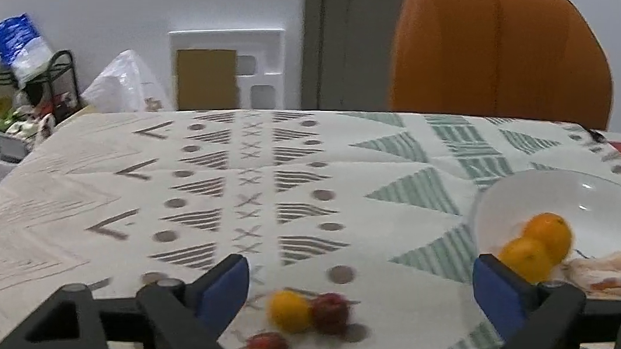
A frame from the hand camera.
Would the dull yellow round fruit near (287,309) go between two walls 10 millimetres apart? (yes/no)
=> no
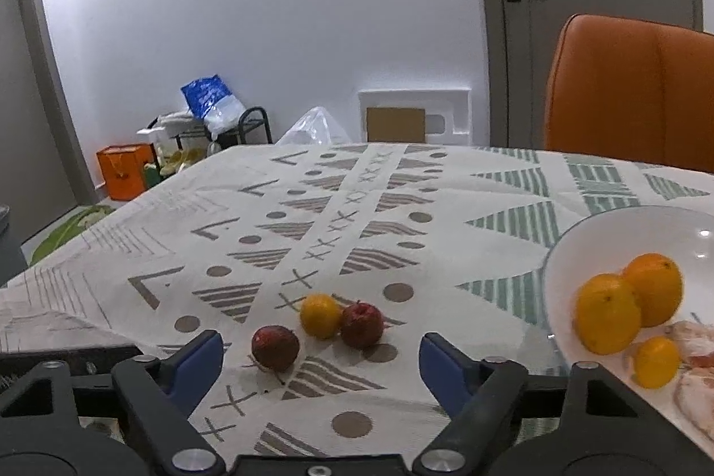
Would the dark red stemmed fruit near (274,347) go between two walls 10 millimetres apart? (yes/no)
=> no
